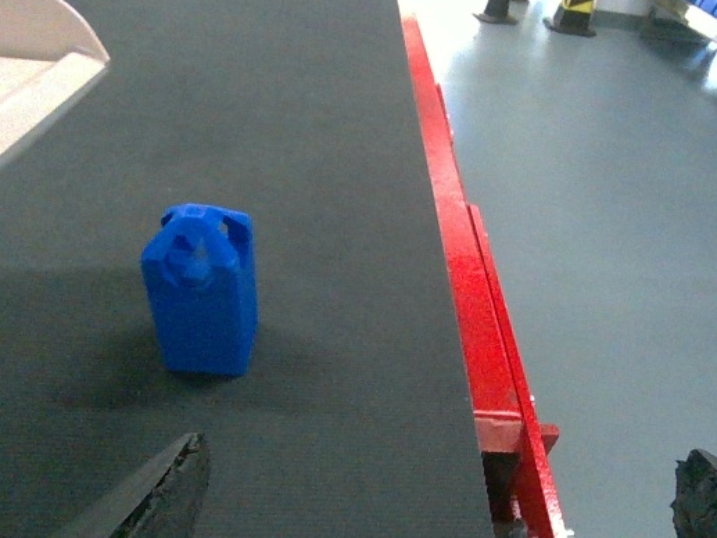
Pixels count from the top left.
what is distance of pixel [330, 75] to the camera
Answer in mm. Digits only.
712
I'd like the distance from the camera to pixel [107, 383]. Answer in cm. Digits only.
31.7
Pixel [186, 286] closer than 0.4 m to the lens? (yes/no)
yes
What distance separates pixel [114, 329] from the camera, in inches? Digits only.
13.7
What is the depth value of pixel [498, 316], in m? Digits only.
0.393
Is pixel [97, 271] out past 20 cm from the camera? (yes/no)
yes
